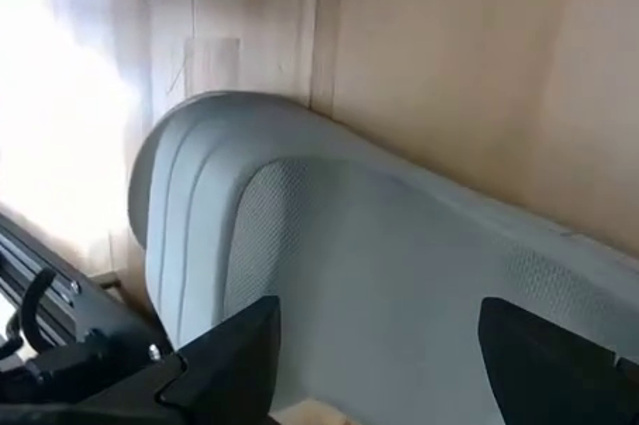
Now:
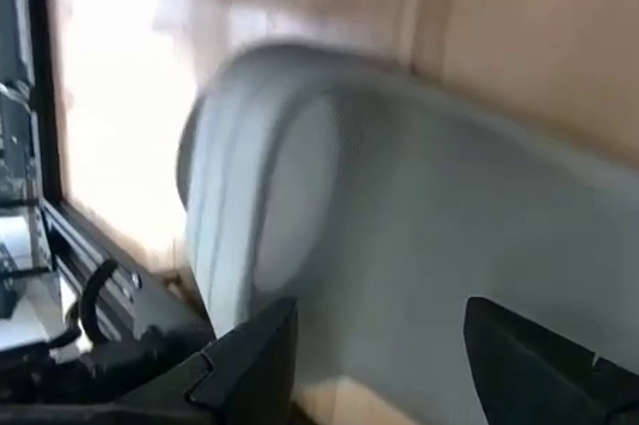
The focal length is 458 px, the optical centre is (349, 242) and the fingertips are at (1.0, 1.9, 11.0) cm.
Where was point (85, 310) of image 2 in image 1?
[26, 320]
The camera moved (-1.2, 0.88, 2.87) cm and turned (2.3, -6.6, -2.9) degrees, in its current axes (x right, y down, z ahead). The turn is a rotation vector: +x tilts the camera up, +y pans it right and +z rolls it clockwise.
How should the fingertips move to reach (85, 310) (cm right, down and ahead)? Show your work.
In image 1: (26, 320)
Lens distortion: small
Corrected for the turn = (26, 320) rotated by (-2.3, 6.6, 2.9) degrees = (94, 319)
Parallax in x = 94 - 85 = 9 px, too small to triangulate
Depth ~ 26.9 cm
Right of the camera ~ -15.7 cm
Down from the camera ~ 4.0 cm
Offset = (right, down, depth) - fingertips = (-15.7, 4.0, 26.9) - (1.0, 1.9, 11.0) = (-16.7, 2.1, 15.9) cm
Between the fingers? no
